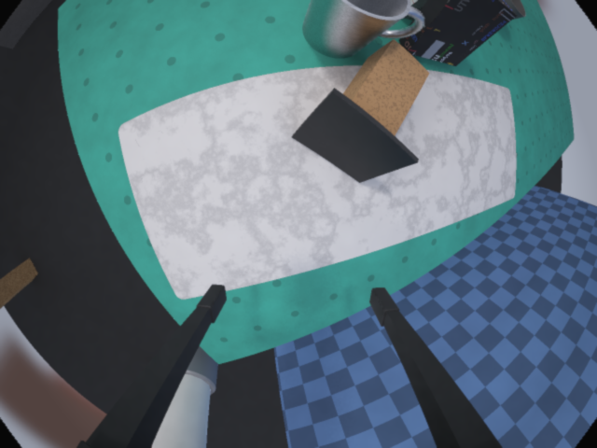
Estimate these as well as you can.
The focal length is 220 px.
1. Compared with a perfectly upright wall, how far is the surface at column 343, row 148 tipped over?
roughly 24°
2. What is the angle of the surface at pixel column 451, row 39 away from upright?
roughly 20°
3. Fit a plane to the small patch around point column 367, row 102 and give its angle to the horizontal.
roughly 0°
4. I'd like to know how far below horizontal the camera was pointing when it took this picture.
roughly 69°
